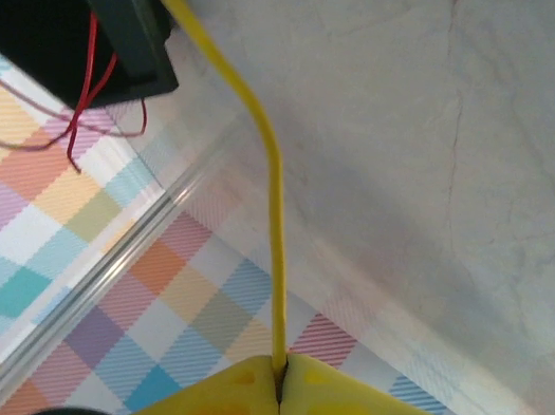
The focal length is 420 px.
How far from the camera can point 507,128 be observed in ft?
0.499

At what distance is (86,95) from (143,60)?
3.8 centimetres

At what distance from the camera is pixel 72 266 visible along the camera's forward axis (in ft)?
2.467

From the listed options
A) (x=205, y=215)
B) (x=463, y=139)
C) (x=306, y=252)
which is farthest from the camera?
(x=205, y=215)

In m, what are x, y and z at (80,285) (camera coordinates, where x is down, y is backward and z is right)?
(0.152, -0.793, -0.382)

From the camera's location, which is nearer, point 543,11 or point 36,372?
point 543,11

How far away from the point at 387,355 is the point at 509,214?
18.83 inches

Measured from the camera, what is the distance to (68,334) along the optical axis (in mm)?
784

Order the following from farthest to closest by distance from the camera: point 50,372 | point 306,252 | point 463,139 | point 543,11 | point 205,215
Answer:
point 50,372 → point 205,215 → point 306,252 → point 463,139 → point 543,11

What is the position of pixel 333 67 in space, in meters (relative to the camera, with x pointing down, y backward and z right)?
(-0.064, -0.190, 0.025)

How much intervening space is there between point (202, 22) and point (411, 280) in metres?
0.237

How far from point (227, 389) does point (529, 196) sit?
0.506 ft

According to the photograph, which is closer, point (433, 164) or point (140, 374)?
point (433, 164)

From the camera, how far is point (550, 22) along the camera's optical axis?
0.380 feet

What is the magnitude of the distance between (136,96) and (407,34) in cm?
16.9

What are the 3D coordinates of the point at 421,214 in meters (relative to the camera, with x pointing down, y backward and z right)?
(0.004, -0.240, 0.083)

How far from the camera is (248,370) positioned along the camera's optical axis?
8.0 cm

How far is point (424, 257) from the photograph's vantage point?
279 mm

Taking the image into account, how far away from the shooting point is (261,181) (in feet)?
1.240

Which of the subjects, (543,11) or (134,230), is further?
(134,230)

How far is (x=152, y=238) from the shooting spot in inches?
33.51

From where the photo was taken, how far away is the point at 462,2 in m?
0.127

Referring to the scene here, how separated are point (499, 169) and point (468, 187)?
0.88 inches
